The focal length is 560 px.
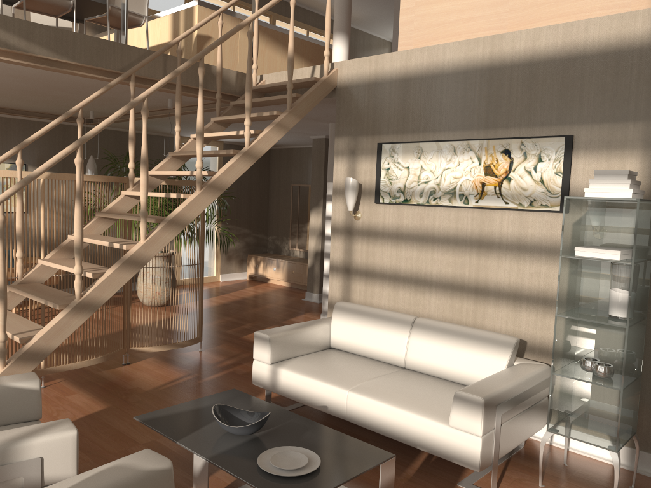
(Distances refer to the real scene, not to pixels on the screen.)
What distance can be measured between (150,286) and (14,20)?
13.0 ft

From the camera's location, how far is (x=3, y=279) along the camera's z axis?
9.98 feet

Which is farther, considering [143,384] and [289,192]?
[289,192]

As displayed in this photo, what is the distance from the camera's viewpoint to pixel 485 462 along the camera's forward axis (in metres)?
2.88

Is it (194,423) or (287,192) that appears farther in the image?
(287,192)

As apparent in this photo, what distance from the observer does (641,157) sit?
10.8ft

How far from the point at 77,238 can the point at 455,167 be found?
2.58 m

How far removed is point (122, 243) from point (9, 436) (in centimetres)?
170

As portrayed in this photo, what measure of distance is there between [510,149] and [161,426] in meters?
2.78

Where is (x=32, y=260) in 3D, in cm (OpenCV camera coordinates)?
(-367, 20, 706)

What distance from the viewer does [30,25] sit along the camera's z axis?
4003 millimetres

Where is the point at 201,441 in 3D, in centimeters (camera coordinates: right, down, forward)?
(-62, 99, 283)

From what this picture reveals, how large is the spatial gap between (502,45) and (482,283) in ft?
5.38

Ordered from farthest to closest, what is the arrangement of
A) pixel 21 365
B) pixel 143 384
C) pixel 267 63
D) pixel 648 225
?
1. pixel 267 63
2. pixel 143 384
3. pixel 21 365
4. pixel 648 225

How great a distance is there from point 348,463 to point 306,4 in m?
9.64

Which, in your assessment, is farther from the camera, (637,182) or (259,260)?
(259,260)

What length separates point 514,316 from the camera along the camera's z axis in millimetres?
3845

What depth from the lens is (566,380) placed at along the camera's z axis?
324 cm

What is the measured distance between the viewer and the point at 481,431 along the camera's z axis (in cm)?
283

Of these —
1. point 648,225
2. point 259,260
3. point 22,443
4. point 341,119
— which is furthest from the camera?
point 259,260

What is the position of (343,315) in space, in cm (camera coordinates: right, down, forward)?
(14, 54, 428)

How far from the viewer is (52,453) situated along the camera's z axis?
2.20 metres

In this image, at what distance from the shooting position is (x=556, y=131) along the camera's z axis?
361 cm
